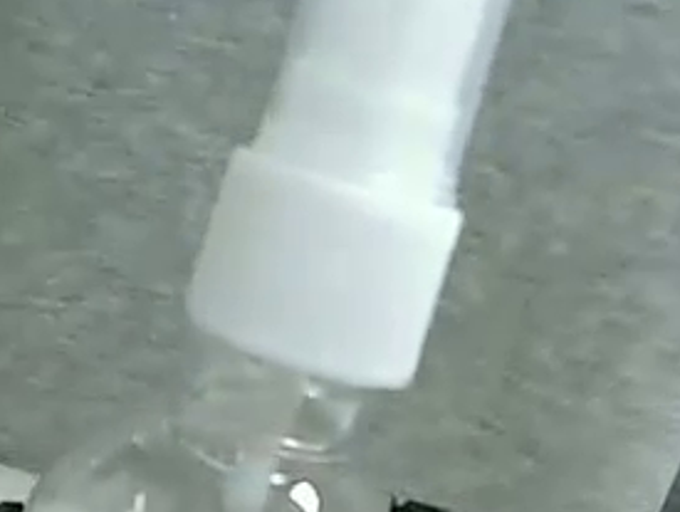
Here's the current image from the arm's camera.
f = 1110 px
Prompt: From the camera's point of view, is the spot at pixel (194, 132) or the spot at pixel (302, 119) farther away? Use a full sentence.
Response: Depth comparison of the spot at pixel (302, 119) and the spot at pixel (194, 132): the farther is the spot at pixel (194, 132).

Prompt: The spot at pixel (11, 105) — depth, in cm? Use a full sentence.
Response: Seen from the camera, the spot at pixel (11, 105) lies at a depth of 27.1 centimetres.

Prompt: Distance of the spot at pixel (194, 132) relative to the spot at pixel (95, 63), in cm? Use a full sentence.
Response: The distance from the spot at pixel (95, 63) to the spot at pixel (194, 132) is 2.9 centimetres.

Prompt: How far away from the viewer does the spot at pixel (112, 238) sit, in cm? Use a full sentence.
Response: The depth of the spot at pixel (112, 238) is 27.4 centimetres.

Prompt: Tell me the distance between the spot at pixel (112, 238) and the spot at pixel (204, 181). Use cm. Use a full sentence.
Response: Measured point to point, the spot at pixel (112, 238) and the spot at pixel (204, 181) are 3.0 centimetres apart.

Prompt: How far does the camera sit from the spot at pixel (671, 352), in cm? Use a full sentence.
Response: The camera sees the spot at pixel (671, 352) at a depth of 24.9 centimetres.

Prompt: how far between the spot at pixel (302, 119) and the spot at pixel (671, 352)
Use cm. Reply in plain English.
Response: Straight-line distance, the spot at pixel (302, 119) to the spot at pixel (671, 352): 16.7 centimetres.

